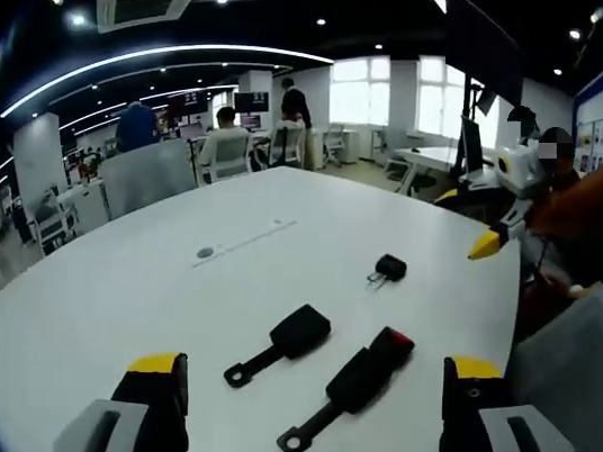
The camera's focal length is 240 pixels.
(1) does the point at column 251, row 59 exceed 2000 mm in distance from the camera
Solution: yes
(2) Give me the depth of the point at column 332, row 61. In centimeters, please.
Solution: about 421.5 cm
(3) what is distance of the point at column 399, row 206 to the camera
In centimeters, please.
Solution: about 72.0 cm
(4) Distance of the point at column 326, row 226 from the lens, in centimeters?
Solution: about 60.6 cm
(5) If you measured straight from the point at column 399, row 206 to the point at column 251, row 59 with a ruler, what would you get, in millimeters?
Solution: about 5438 mm
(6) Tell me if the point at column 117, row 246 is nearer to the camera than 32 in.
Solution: yes
